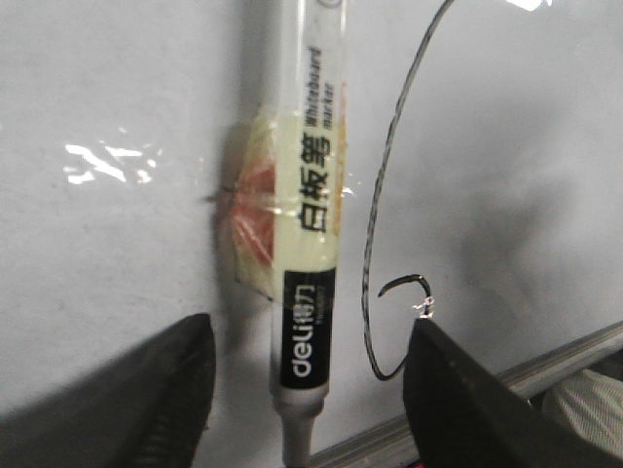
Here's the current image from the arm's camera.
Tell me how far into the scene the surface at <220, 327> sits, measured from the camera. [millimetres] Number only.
128

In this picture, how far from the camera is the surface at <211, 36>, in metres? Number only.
0.109

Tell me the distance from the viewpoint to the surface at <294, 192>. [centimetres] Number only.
9.9

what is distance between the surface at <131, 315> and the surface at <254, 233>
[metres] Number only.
0.035

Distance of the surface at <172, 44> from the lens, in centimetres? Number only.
10.5

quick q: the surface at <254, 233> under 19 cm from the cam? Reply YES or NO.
YES

